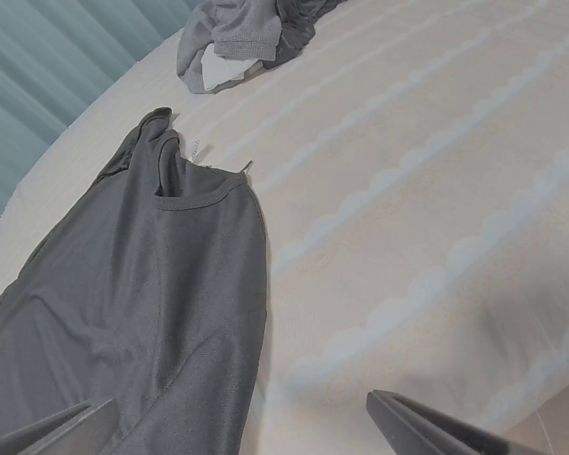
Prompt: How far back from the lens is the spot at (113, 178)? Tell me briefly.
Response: In camera coordinates, the spot at (113, 178) has a depth of 37.6 cm.

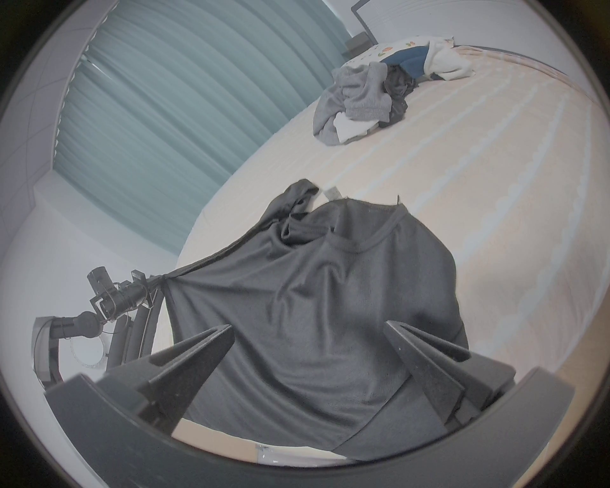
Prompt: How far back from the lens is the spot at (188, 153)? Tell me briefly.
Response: In camera coordinates, the spot at (188, 153) has a depth of 125.8 cm.

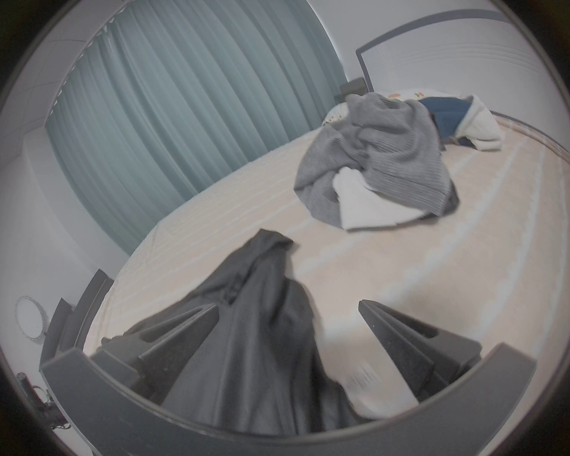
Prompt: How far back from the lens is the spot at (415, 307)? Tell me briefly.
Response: In camera coordinates, the spot at (415, 307) has a depth of 9.3 cm.

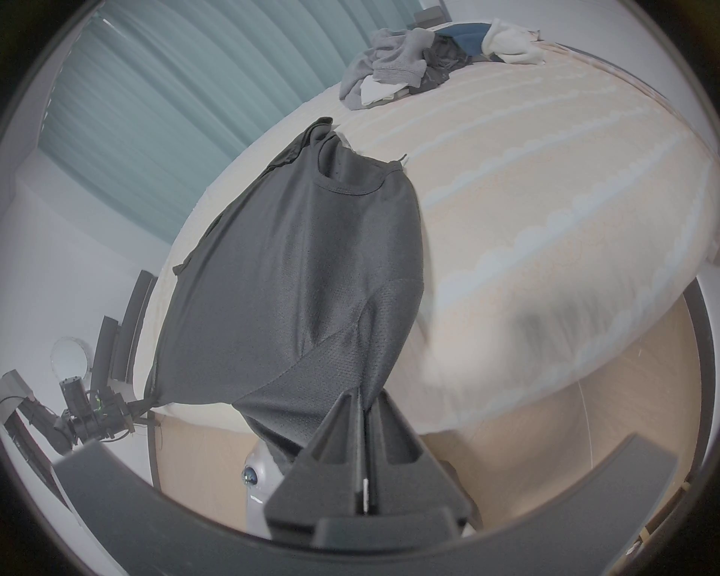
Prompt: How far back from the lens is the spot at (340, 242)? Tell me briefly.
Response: In camera coordinates, the spot at (340, 242) has a depth of 15.1 cm.

